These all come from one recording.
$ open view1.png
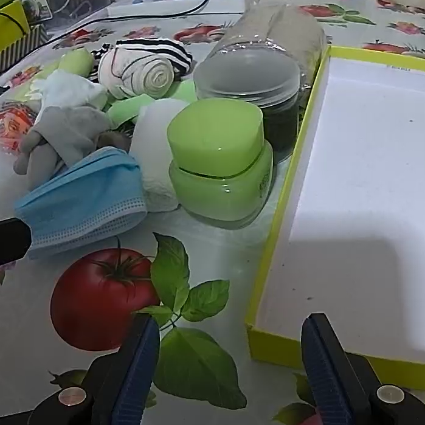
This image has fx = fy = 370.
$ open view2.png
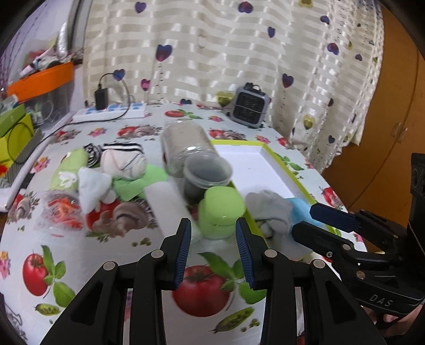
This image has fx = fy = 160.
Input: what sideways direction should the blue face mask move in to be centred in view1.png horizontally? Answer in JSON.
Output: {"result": "right"}
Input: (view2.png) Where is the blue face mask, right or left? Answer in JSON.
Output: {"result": "right"}
